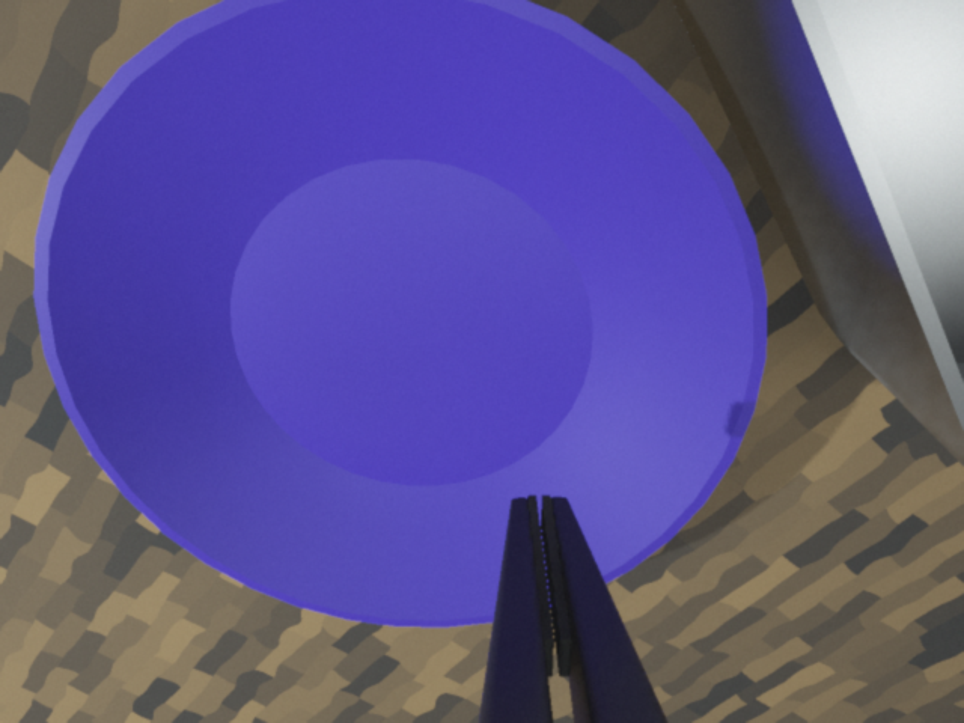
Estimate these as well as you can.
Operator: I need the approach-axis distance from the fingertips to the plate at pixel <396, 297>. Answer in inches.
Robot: 2.1 inches
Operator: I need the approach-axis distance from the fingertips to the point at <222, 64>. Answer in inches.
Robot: 1.4 inches
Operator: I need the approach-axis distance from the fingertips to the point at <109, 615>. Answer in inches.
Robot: 2.5 inches
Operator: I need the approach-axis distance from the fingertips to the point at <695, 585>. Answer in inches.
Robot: 2.1 inches
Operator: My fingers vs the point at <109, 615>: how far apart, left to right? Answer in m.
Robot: Left 0.147 meters
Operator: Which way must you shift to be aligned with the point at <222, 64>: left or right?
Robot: Left
